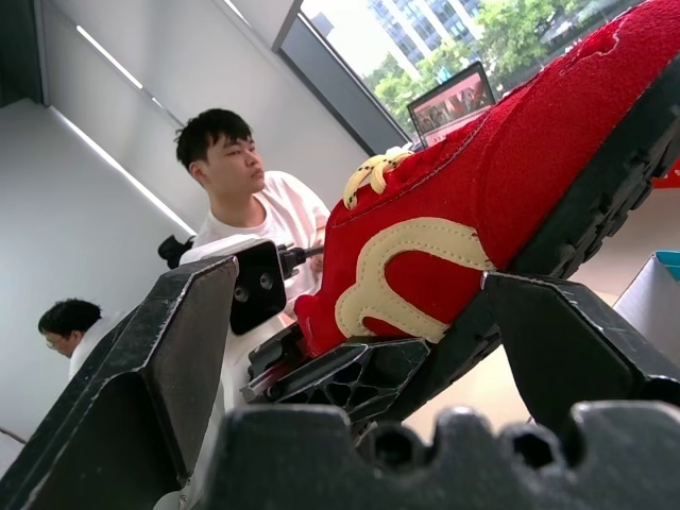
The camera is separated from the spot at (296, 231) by 0.990 m.
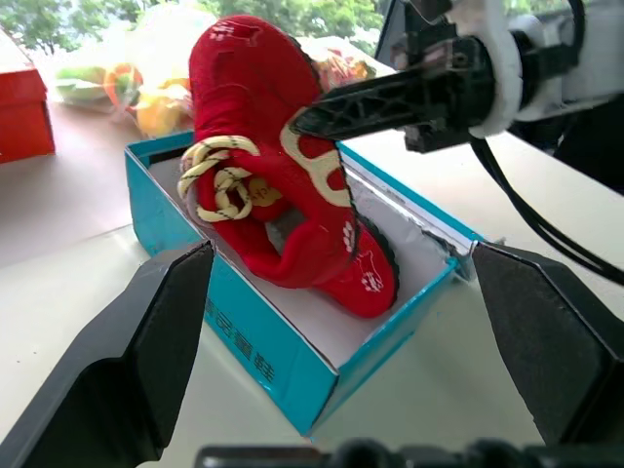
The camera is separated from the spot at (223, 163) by 0.200 m.
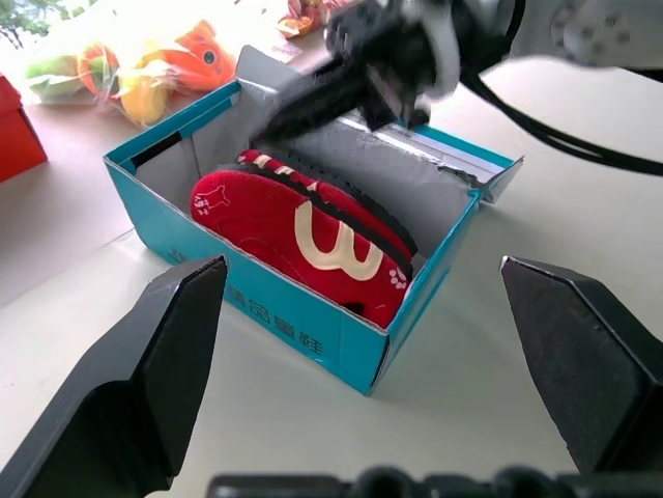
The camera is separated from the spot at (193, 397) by 0.077 m.
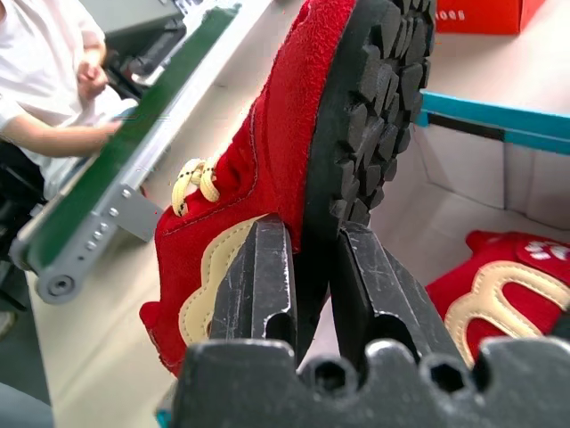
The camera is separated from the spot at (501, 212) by 0.211 m.
